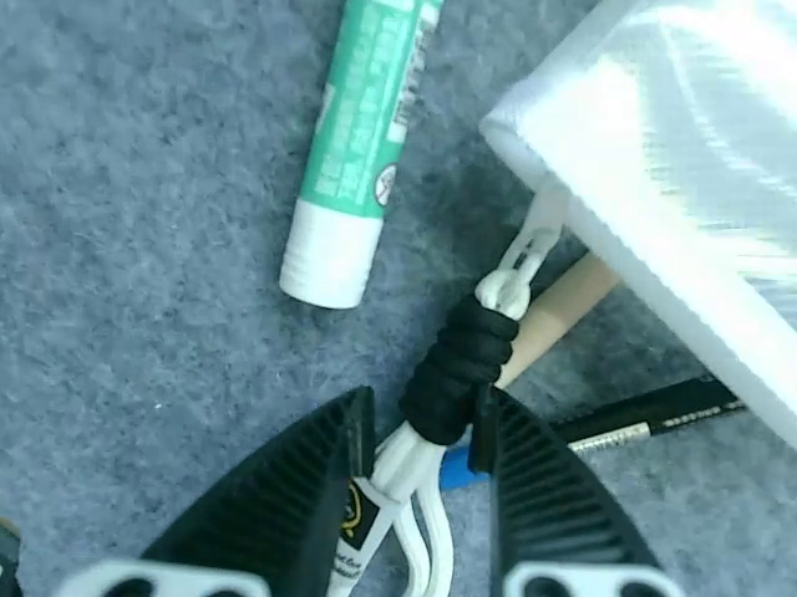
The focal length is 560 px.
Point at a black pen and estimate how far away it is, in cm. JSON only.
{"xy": [649, 409], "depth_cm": 13.7}
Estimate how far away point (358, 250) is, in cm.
12.4
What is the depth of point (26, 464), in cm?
15.7
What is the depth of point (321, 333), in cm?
14.6
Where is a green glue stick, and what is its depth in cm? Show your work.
Pixel: (360, 151)
Edges: (314, 137), (398, 158)
Apparent size = sqrt((398 - 314)**2 + (158 - 137)**2) = 87 px
Actual size ~ 1.8 cm
Distance = focal length * actual size / apparent size = 560 * 1.8 / 87 = 11.6 cm
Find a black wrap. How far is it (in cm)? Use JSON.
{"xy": [455, 362], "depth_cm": 12.4}
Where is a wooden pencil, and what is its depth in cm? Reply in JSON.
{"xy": [562, 310], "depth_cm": 13.5}
